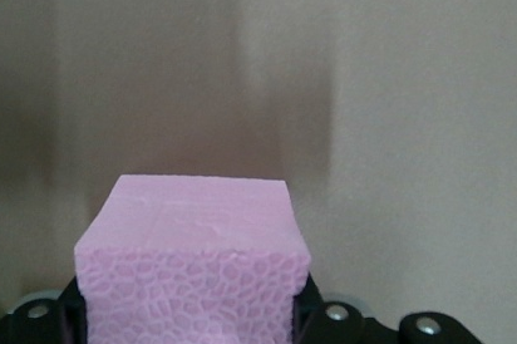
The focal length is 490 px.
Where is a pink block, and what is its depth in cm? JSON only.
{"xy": [192, 264], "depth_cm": 12.3}
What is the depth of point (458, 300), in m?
0.189
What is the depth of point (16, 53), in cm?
16.7
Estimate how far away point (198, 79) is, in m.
0.170
